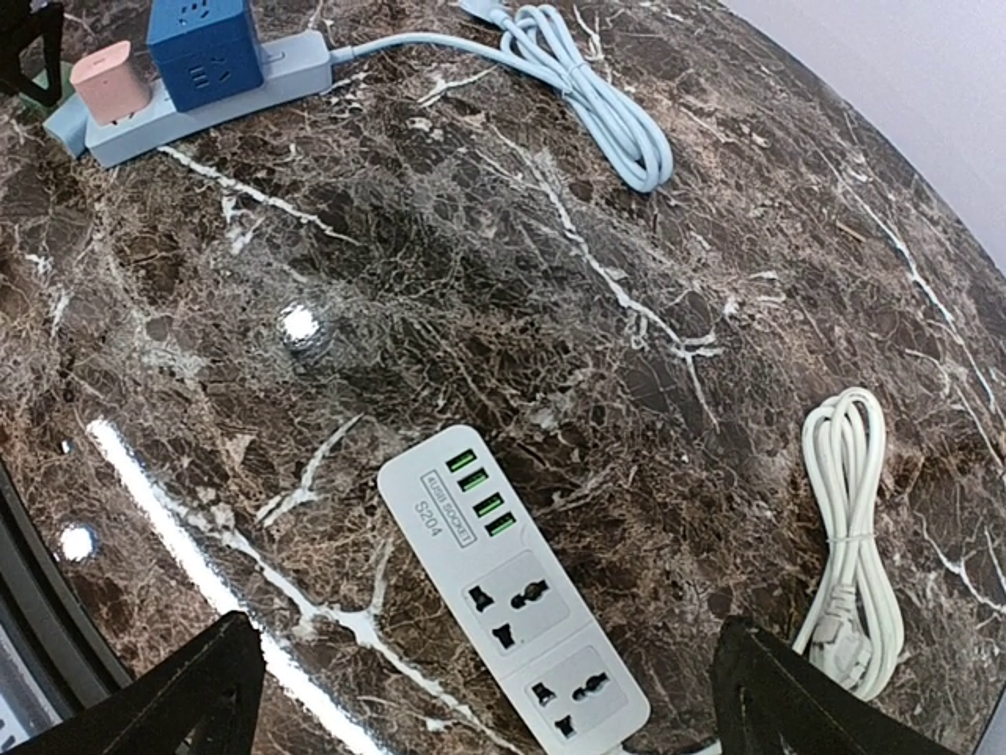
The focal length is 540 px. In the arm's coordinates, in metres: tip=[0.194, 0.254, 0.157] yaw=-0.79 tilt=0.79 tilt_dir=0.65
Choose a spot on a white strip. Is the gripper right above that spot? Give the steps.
White strip: at (511, 590)
Where the gripper would land: (453, 605)
Error right in the image ≈ 0.023 m
Error up in the image ≈ 0.005 m
Image right, in the arm's axes = (cos(yaw), sin(yaw)) = (cos(-0.79), sin(-0.79)) = (0.704, -0.710)
Image up, in the arm's axes = (-sin(yaw), cos(yaw)) = (0.710, 0.704)
Move = error right × image right + error up × image up = 0.023 × (0.704, -0.710) + 0.005 × (0.710, 0.704) = (0.020, -0.013) m
Target = tip + move = (0.194, 0.254) + (0.020, -0.013) = (0.214, 0.241) m
Length of the move = √(0.020² + (-0.013)²) = 0.024 m
Lined up (within 0.02 m)? 0.024 ≥ 0.02, so no
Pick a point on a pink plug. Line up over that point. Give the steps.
Pink plug: at (109, 81)
Where the gripper would land: (453, 605)
Error right in the image ≈ -0.223 m
Error up in the image ≈ 0.267 m
Image right, in the arm's axes = (cos(yaw), sin(yaw)) = (cos(-0.79), sin(-0.79)) = (0.704, -0.710)
Image up, in the arm's axes = (-sin(yaw), cos(yaw)) = (0.710, 0.704)
Move = error right × image right + error up × image up = -0.223 × (0.704, -0.710) + 0.267 × (0.710, 0.704) = (0.033, 0.346) m
Target = tip + move = (0.194, 0.254) + (0.033, 0.346) = (0.227, 0.600) m
Length of the move = √(0.033² + 0.346²) = 0.348 m
Lined up to begin with (within 0.02 m)? 0.348 ≥ 0.02, so no
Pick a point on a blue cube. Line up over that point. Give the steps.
Blue cube: at (205, 55)
Where the gripper would land: (453, 605)
Error right in the image ≈ -0.155 m
Error up in the image ≈ 0.272 m
Image right, in the arm's axes = (cos(yaw), sin(yaw)) = (cos(-0.79), sin(-0.79)) = (0.704, -0.710)
Image up, in the arm's axes = (-sin(yaw), cos(yaw)) = (0.710, 0.704)
Move = error right × image right + error up × image up = -0.155 × (0.704, -0.710) + 0.272 × (0.710, 0.704) = (0.084, 0.302) m
Target = tip + move = (0.194, 0.254) + (0.084, 0.302) = (0.278, 0.556) m
Length of the move = √(0.084² + 0.302²) = 0.313 m
Lined up to begin with (within 0.02 m)? 0.313 ≥ 0.02, so no
